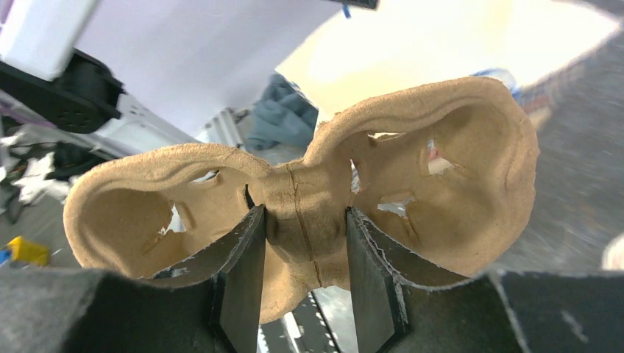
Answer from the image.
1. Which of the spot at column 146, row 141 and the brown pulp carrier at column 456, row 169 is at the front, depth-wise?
brown pulp carrier at column 456, row 169
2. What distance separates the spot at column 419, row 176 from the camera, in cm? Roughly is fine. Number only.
16
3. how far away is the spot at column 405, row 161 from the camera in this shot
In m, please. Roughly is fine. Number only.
0.16
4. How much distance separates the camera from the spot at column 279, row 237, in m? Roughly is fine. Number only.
0.14
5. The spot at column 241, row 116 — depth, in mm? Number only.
893
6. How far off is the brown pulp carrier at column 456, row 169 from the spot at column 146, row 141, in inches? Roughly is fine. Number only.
19
